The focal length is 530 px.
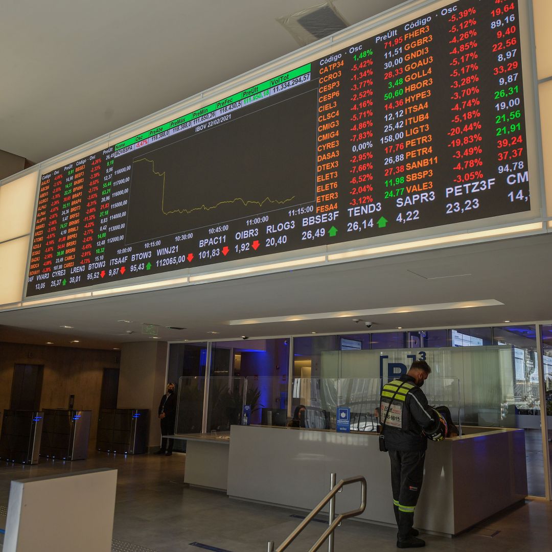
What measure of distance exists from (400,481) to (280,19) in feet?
14.9

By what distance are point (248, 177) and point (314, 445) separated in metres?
3.41

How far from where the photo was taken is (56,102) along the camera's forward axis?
6.93 meters

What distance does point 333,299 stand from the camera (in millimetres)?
5973

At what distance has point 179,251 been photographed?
17.3ft

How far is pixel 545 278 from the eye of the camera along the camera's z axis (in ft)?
15.5

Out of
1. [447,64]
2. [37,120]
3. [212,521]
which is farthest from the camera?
[37,120]

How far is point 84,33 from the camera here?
18.0ft

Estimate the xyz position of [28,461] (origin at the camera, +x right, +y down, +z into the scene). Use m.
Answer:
(-4.74, 3.55, 10.24)

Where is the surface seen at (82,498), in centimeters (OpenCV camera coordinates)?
(-97, 112, 269)

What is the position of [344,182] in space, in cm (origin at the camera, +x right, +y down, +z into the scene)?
(53, -72, 412)

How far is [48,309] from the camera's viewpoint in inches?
293

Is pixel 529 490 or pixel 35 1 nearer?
pixel 35 1

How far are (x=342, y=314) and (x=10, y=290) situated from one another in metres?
4.65

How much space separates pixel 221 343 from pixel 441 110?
8907mm

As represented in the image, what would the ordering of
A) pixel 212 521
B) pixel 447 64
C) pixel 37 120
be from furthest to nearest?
pixel 37 120
pixel 212 521
pixel 447 64

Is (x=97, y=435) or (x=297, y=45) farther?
(x=97, y=435)

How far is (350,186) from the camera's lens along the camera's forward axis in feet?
13.4

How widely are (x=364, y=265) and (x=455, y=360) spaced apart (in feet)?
16.5

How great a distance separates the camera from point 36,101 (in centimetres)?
693

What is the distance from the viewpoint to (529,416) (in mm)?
7715

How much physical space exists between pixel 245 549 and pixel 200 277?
99.9 inches

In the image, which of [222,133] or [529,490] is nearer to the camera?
[222,133]
